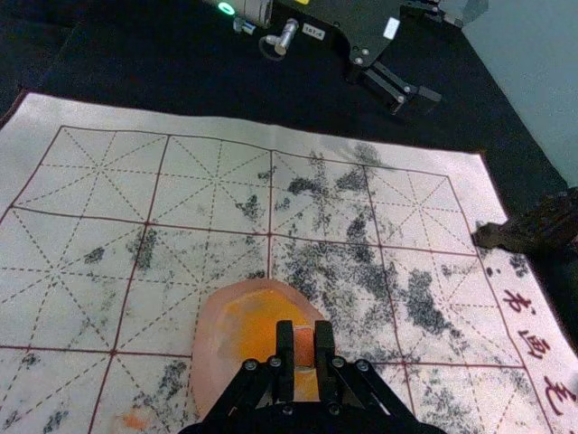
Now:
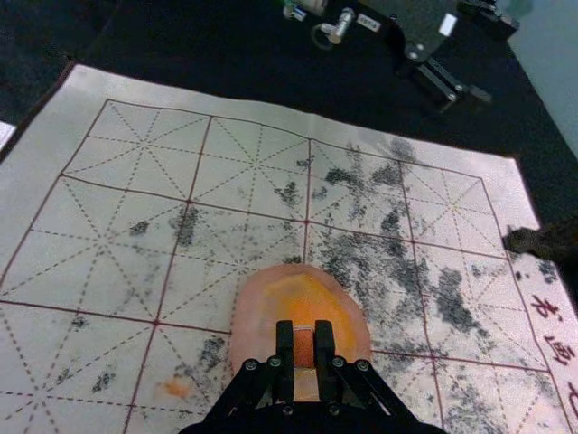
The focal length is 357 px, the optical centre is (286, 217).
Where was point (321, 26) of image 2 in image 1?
[266, 38]
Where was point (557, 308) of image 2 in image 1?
[530, 301]
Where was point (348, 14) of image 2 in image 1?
[292, 25]
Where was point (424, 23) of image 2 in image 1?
[368, 27]
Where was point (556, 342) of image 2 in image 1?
[531, 336]
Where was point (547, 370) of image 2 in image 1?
[522, 366]
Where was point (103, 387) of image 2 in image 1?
[55, 427]
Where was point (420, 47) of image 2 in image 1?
[365, 52]
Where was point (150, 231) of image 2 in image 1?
[106, 258]
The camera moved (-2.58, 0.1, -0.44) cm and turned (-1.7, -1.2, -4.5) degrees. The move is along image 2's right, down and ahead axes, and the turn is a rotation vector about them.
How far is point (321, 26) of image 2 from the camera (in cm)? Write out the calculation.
In image 1: (266, 38)
Lens distortion: small
Corrected for the turn = (266, 38) rotated by (1.7, 1.2, 4.5) degrees = (288, 24)
Shift in x = 288 - 321 = -33 px
Pixels from centre = 288 - 286 = 2 px
Depth = (focal length * move right - pixels from centre * move ahead) / shift = (357 * (-2.58) - 2 * (-0.44)) / (-33) = (-921.06 - (-0.88)) / (-33) = -920.18 / (-33) = 27.9 cm
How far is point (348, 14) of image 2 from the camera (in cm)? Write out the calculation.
In image 1: (292, 25)
Lens distortion: small
Corrected for the turn = (292, 25) rotated by (1.7, 1.2, 4.5) degrees = (315, 12)
Shift in x = 315 - 348 = -33 px
Pixels from centre = 315 - 286 = 29 px
Depth = (focal length * move right - pixels from centre * move ahead) / shift = (357 * (-2.58) - 29 * (-0.44)) / (-33) = (-921.06 - (-12.76)) / (-33) = -908.3 / (-33) = 27.5 cm
